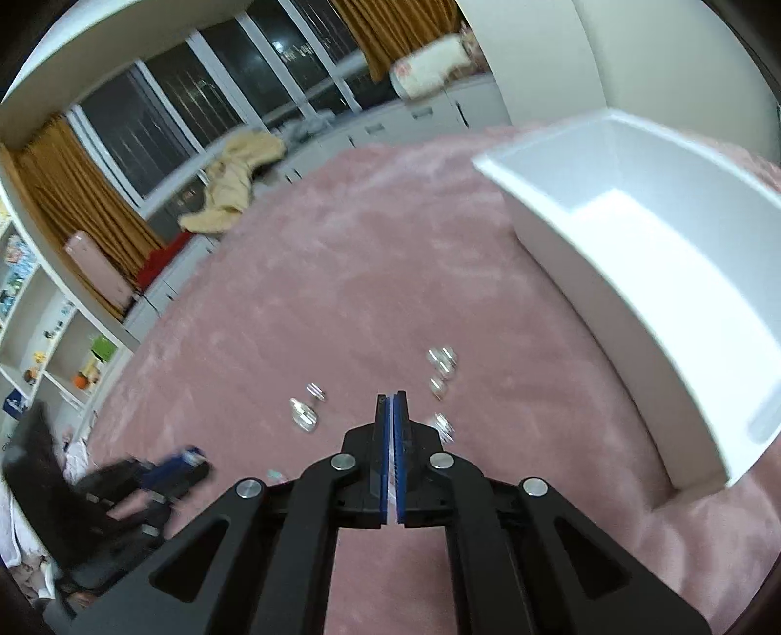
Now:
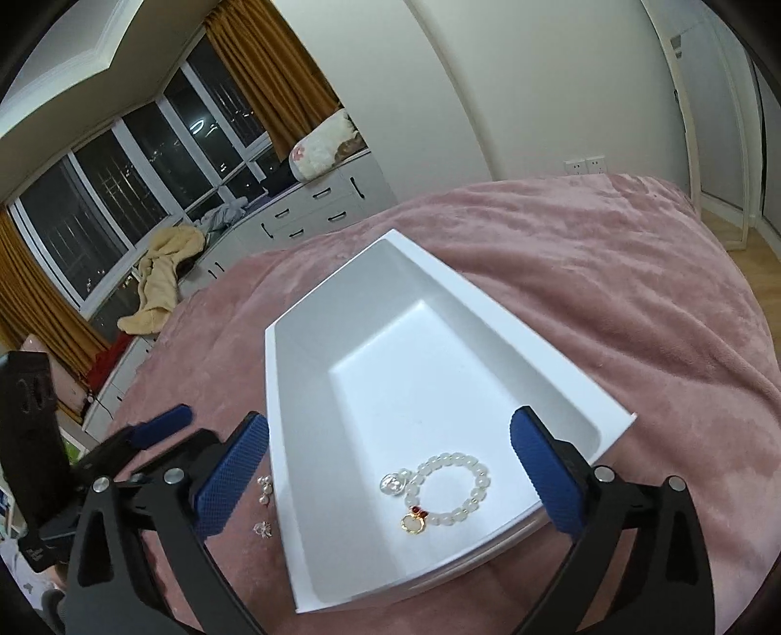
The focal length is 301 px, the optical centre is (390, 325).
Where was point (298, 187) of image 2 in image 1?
[397, 106]
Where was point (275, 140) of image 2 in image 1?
[370, 61]
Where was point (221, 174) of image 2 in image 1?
[304, 90]
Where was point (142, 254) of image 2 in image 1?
[213, 157]
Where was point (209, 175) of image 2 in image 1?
[291, 90]
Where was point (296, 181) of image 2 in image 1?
[395, 99]
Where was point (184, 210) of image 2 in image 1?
[262, 120]
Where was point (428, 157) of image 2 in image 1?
[552, 94]
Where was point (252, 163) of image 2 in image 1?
[341, 82]
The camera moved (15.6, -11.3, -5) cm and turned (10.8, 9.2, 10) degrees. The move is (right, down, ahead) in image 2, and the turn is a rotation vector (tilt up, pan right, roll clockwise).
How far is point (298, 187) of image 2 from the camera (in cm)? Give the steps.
Match in image 1: (397, 106)
Lens distortion: too large to triangulate
Estimated depth ≈ 153.8 cm
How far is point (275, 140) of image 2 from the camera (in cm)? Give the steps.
Match in image 1: (370, 61)
Lens distortion: too large to triangulate
Estimated depth ≈ 180.3 cm
